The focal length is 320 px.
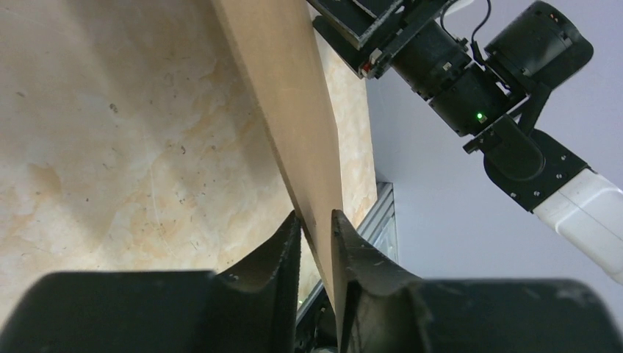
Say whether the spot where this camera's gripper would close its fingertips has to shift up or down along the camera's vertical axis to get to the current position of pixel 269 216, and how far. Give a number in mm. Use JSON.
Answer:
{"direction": "down", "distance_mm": 24}

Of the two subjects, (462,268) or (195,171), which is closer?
(195,171)

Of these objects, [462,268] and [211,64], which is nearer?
[211,64]

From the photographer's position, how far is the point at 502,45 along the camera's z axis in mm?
275

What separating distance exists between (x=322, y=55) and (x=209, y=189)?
0.736 ft

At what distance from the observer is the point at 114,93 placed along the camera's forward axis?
0.652 ft

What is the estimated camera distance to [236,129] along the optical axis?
0.288 meters

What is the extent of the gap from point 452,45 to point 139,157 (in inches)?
11.06

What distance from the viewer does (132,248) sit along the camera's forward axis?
0.220 meters

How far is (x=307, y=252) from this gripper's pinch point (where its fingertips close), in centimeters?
27.8

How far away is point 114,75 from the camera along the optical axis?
198 mm

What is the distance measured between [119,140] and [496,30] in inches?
18.88

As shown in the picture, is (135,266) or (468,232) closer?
(135,266)

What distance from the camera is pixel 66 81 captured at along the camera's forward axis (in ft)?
0.582

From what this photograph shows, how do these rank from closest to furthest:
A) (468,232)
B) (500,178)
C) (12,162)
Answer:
(12,162)
(500,178)
(468,232)

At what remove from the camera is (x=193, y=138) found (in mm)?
251

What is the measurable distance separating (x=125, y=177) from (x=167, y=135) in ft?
0.139

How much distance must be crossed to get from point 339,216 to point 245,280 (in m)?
0.068

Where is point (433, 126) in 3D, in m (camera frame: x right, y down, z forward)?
(0.204, -0.088, 0.551)

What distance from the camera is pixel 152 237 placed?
0.231 m

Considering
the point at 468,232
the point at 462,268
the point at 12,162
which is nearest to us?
the point at 12,162

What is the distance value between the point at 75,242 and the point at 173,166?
0.078 meters

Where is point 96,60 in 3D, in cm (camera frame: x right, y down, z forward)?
(-13.2, -6.9, 18.8)

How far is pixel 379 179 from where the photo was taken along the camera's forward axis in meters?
0.668

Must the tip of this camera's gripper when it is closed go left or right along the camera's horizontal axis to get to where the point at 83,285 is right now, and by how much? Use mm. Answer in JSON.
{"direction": "left", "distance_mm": 25}

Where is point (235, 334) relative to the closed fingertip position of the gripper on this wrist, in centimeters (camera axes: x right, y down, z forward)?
(-1.0, 0.1, -10.9)

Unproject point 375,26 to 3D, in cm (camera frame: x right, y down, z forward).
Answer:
(4.9, -12.5, 26.4)
